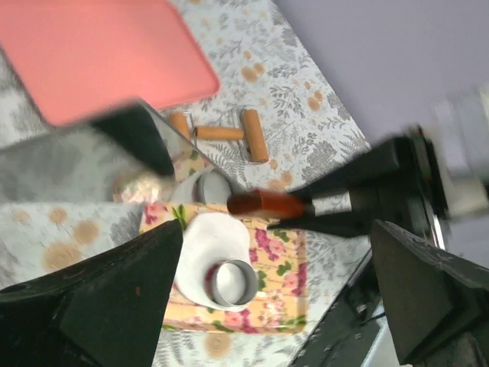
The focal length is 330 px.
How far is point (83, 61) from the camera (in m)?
0.50
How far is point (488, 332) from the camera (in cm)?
6.5
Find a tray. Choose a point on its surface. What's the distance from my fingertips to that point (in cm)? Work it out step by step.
Where the fingertips would meet: at (277, 228), depth ≈ 14.9 cm
Tray: at (131, 56), depth ≈ 55.2 cm
Ahead = object depth - fingertip depth = 55.2 - 14.9 = 40.3 cm
Right of the fingertips ≈ -25.3 cm
Down from the fingertips ≈ -23.9 cm
Total distance = sqrt(ahead^2 + right^2 + down^2) = sqrt(40.3^2 + (-25.3)^2 + (-23.9)^2) = 53.2 cm
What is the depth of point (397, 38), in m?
0.75
